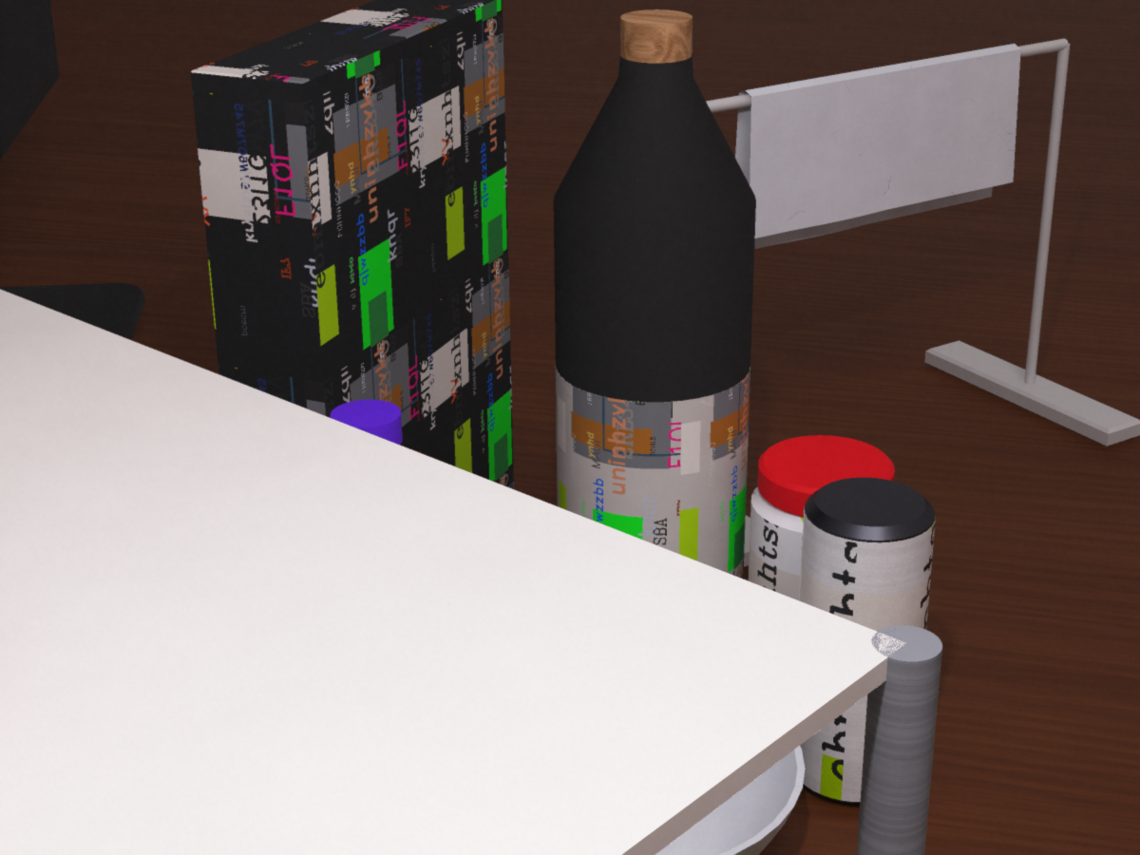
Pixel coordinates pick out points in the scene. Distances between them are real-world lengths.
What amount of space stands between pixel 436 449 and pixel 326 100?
0.735ft

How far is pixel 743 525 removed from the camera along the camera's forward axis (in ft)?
2.784

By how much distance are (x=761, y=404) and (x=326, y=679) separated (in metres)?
0.747

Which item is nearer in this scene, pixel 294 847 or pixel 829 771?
pixel 294 847

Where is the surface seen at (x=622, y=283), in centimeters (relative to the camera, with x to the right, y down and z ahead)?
(2.2, -6.0, 76.9)

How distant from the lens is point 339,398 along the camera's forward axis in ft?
2.800

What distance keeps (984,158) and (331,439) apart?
1.972 feet

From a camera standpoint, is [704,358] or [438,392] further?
[438,392]

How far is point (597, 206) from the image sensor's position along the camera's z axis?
2.512ft

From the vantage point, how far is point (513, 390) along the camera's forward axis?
1195 mm

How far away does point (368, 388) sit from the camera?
878 mm

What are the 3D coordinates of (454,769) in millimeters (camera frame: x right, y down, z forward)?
(-26, 78, 417)

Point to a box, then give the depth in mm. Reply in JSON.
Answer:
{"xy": [368, 220], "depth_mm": 852}

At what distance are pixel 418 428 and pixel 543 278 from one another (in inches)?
18.66

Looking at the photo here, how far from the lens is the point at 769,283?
137.8 cm

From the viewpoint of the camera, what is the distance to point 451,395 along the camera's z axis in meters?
0.965

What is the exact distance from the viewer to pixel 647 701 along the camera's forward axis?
0.442 metres

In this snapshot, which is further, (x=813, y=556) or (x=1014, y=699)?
(x=1014, y=699)
